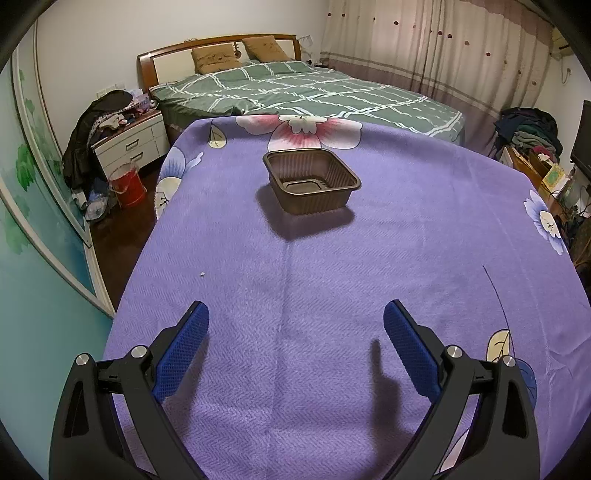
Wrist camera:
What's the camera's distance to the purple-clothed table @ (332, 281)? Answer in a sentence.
The z-distance from the camera to the purple-clothed table @ (332, 281) is 146 mm.
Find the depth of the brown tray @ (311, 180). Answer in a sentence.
From the lens, the brown tray @ (311, 180) is about 216 mm away.
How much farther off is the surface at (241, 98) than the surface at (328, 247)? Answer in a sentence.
Depth-wise, the surface at (241, 98) exceeds the surface at (328, 247) by 836 mm.
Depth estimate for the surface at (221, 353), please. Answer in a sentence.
The range from the camera to the surface at (221, 353) is 113 mm.
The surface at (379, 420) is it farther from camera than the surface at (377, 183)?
No.
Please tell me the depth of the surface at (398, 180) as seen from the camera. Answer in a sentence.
Looking through the camera, the surface at (398, 180) is about 226 mm away.
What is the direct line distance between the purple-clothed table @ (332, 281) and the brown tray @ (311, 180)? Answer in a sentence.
The Euclidean distance from the purple-clothed table @ (332, 281) to the brown tray @ (311, 180) measures 111 mm.
